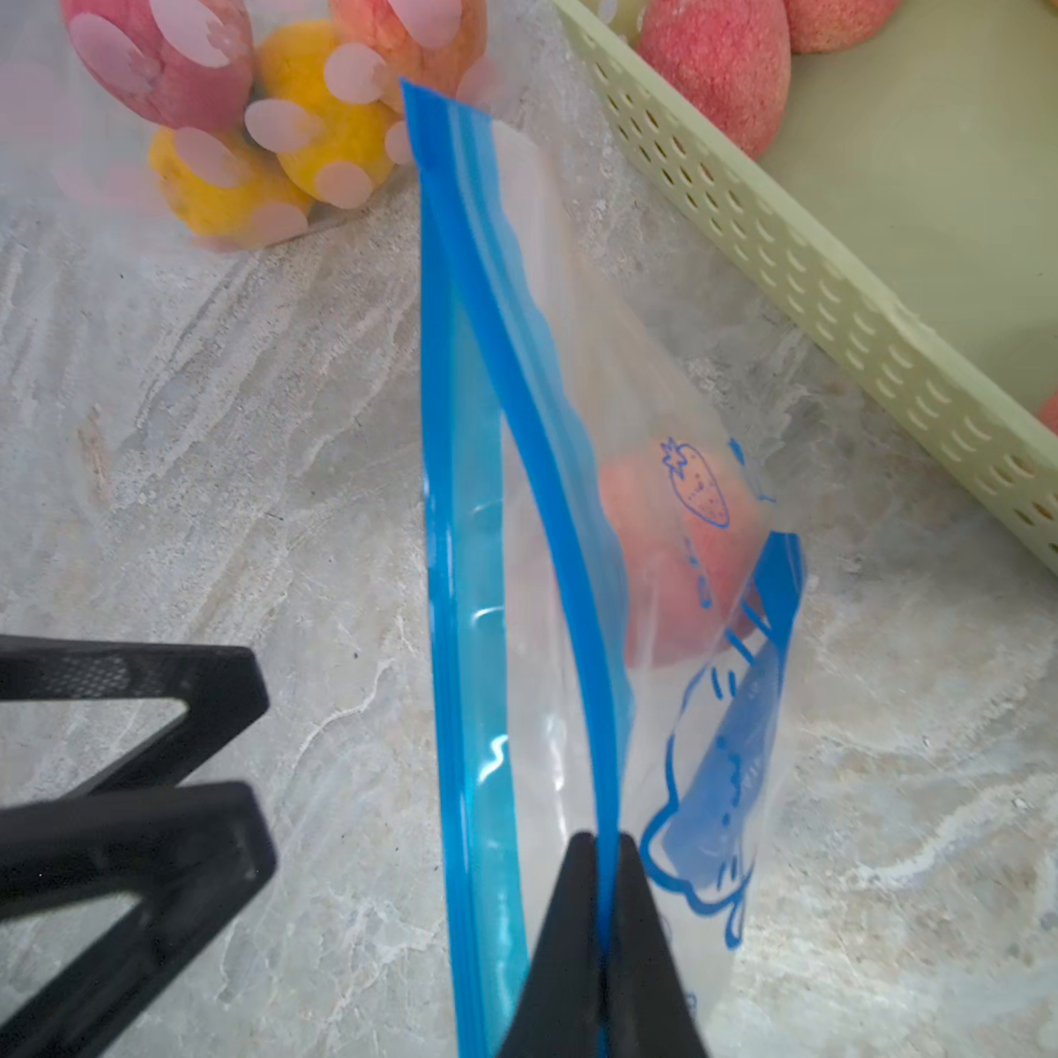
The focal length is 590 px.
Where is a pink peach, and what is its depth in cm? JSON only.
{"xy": [166, 53], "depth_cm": 21.4}
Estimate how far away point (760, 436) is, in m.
0.247
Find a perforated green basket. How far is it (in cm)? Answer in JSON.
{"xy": [994, 182], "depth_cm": 23.6}
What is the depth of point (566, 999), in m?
0.063
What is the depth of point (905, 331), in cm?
16.3
